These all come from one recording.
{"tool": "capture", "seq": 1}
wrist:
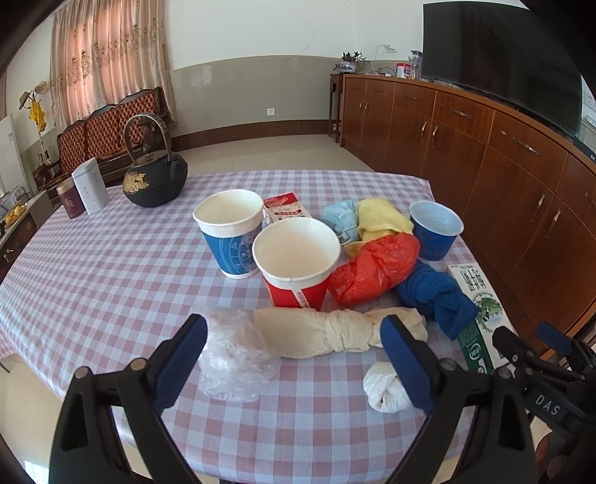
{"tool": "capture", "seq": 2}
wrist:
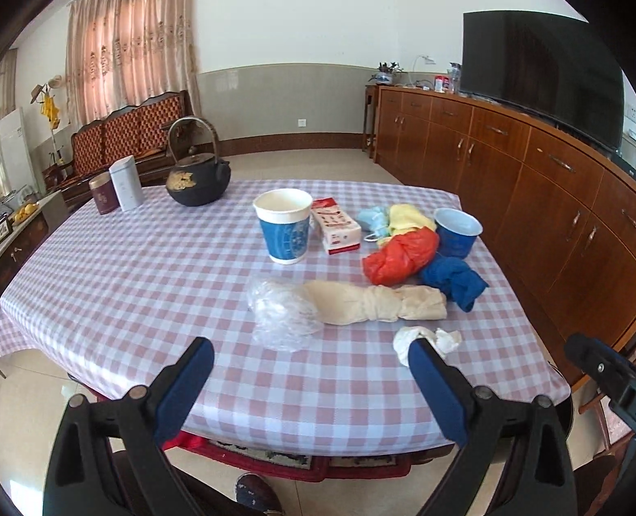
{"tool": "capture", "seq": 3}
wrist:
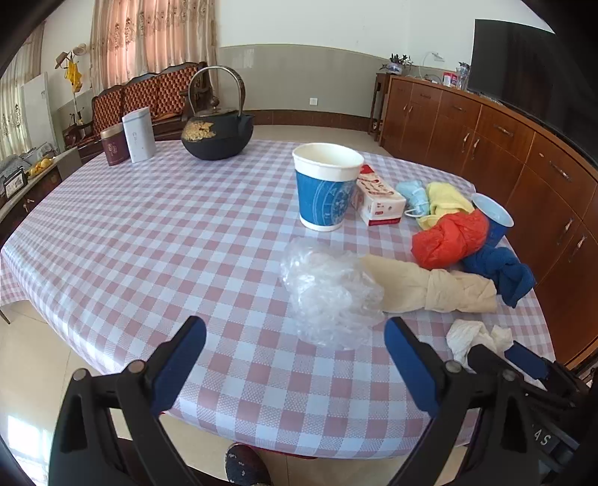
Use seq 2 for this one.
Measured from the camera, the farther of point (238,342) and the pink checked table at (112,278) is the pink checked table at (112,278).
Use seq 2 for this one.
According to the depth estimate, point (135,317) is 246mm from the camera.
